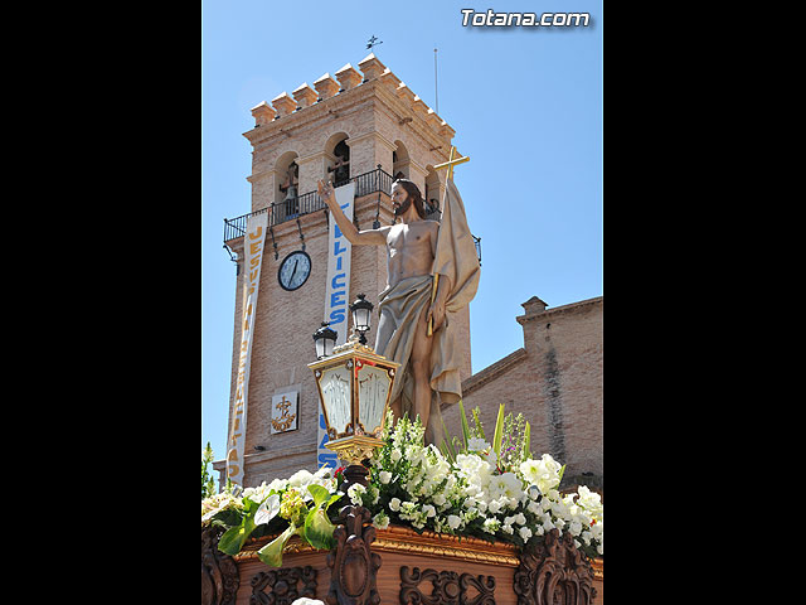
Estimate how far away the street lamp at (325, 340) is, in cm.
872.7
